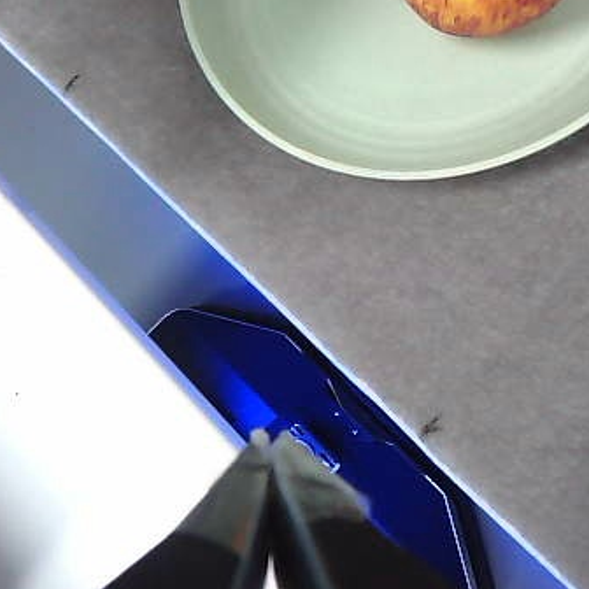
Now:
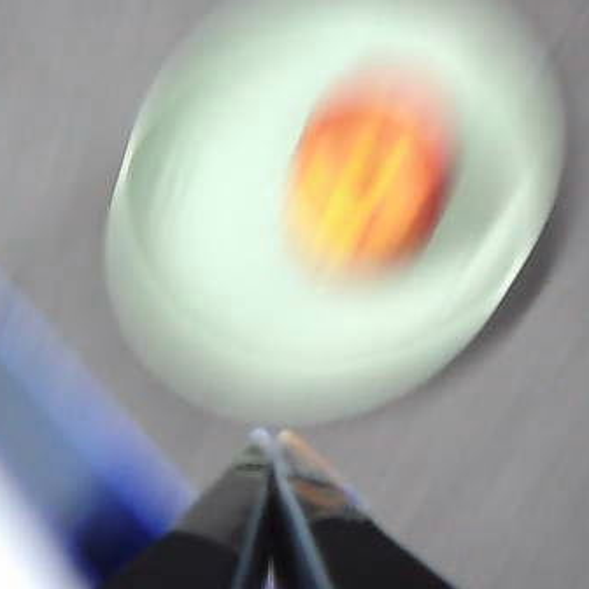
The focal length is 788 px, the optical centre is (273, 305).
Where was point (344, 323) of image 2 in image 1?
[451, 105]
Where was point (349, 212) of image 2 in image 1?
out of view
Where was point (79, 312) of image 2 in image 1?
[145, 99]
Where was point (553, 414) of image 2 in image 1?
out of view
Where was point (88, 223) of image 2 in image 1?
out of view
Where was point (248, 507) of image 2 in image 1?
on the gripper
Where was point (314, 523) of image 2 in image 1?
on the gripper
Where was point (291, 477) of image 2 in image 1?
on the gripper
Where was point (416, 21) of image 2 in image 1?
out of view
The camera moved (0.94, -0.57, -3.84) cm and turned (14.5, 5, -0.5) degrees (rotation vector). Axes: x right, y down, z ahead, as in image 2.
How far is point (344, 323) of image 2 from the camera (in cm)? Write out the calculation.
Match in image 1: (451, 105)
Lens distortion: small
Without the rotation = (451, 105) rotated by (-14.5, -5, 0.5) degrees = (376, 311)
Shift in x = 376 - 344 = 32 px
Pixels from centre = 376 - 273 = 103 px
Depth = (focal length * move right - pixels from centre * move ahead) / shift = (788 * 0.94 - 103 * (-3.84)) / 32 = (740.72 - (-395.52)) / 32 = 1136.24 / 32 = 35.5 cm
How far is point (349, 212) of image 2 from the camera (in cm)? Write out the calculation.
Match in image 1: out of view, so can't triangulate
Depth: about 31.4 cm
